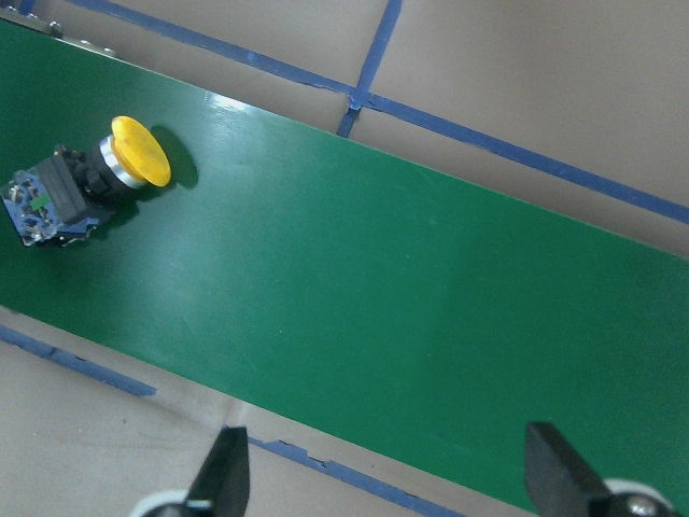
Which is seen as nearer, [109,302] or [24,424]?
[109,302]

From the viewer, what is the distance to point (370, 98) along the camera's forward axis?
332 mm

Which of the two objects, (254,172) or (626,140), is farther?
(626,140)

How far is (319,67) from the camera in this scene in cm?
33.5

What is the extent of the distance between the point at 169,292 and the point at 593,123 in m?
0.28

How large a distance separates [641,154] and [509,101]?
3.58 inches

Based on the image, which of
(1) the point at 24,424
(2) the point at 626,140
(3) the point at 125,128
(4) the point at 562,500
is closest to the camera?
(4) the point at 562,500

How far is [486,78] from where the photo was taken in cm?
32.7

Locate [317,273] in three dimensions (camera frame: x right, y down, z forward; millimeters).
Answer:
(-18, 9, 263)

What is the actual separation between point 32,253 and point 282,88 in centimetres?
18.1

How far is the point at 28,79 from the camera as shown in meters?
0.27

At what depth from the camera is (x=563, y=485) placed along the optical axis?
0.388 ft

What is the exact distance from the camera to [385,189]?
262 millimetres

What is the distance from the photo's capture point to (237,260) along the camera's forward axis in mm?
266

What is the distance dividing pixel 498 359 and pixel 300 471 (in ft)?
0.53

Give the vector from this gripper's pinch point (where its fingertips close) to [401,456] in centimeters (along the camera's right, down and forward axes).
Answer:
(1.5, 4.3, 9.6)

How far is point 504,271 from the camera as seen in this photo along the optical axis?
258 mm

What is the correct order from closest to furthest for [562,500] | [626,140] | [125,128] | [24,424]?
1. [562,500]
2. [125,128]
3. [626,140]
4. [24,424]

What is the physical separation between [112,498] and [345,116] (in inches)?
11.96

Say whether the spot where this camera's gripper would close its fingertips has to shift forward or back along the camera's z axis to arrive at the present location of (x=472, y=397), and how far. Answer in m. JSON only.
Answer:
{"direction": "forward", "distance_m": 0.096}

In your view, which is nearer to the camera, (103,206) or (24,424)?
(103,206)

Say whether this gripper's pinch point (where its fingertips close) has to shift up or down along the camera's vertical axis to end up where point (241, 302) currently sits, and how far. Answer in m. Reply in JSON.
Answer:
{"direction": "up", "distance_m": 0.035}

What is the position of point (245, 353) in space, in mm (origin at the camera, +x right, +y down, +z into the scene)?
(-55, 52, 262)

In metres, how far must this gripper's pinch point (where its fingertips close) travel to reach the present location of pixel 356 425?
0.10

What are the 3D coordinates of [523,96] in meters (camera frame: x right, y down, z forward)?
(0.113, -0.104, 0.326)

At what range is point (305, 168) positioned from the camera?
0.27m

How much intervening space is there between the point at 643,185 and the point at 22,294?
1.236ft
